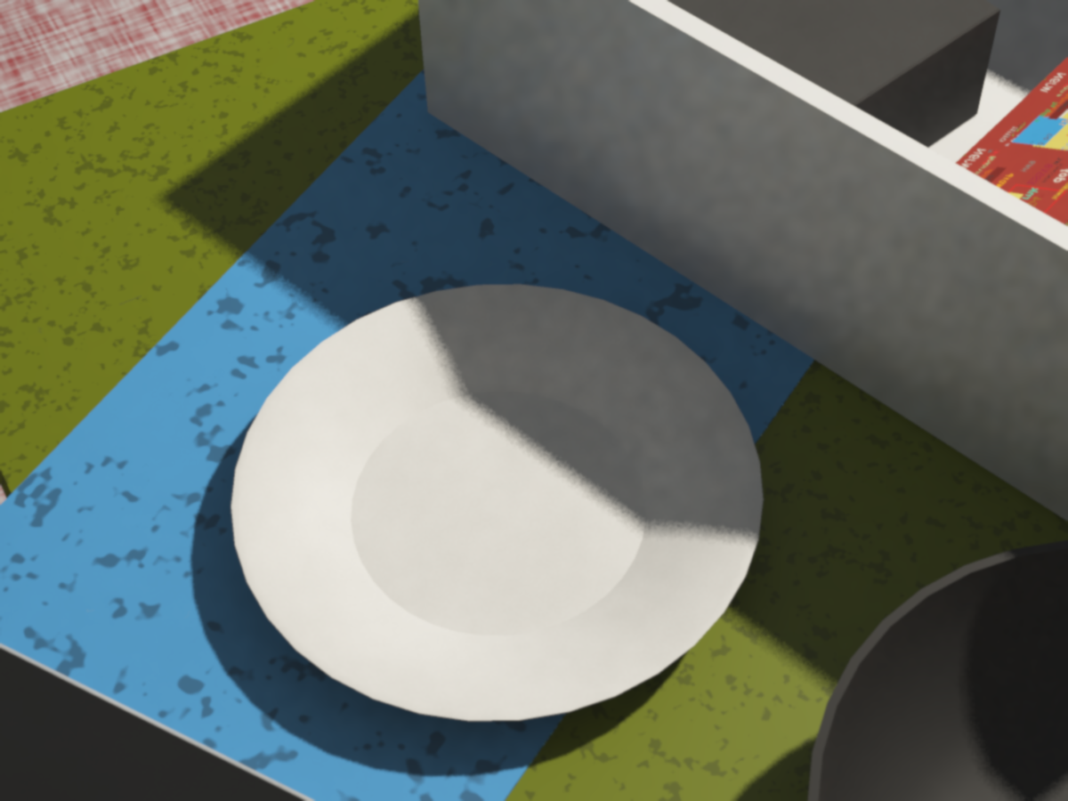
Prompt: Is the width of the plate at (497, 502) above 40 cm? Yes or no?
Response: no

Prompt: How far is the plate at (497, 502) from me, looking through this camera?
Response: 67.3 cm

